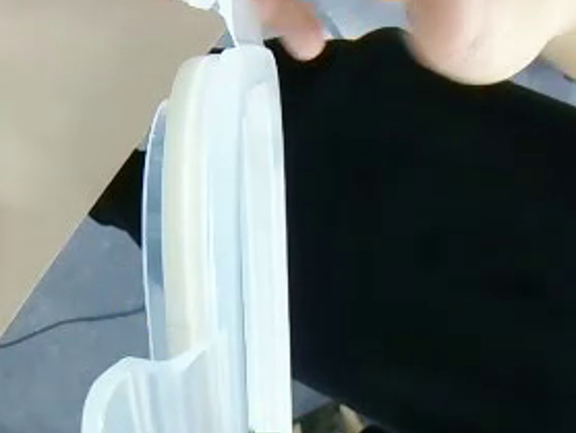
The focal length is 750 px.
> How much distance separates the camera from pixel 388,193?
59 centimeters
> How much distance separates the camera from pixel 88,197?
56 centimeters
> How much distance separates the camera from pixel 88,344?
178 centimeters
